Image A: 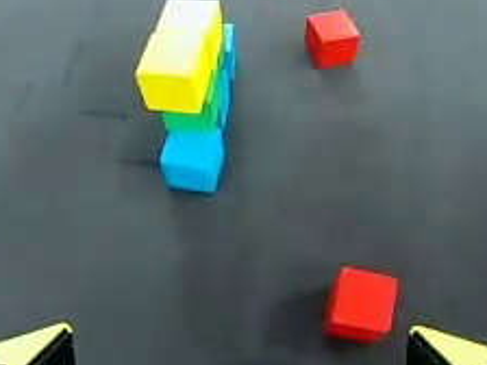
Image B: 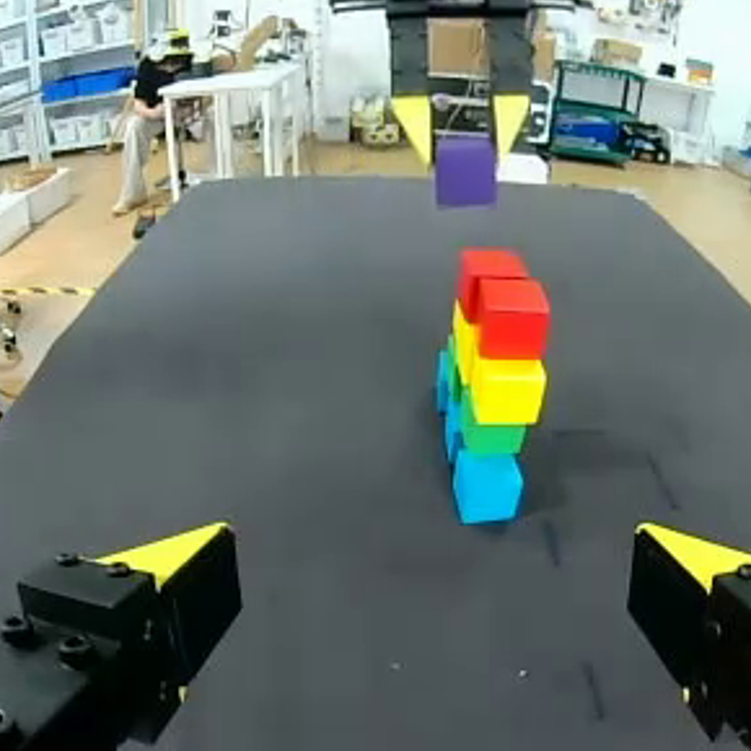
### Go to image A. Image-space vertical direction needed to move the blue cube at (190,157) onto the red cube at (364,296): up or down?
Down

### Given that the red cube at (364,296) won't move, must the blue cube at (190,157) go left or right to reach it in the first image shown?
Right

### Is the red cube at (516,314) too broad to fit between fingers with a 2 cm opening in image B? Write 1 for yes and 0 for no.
1

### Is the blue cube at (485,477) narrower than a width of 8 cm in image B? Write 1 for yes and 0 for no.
1

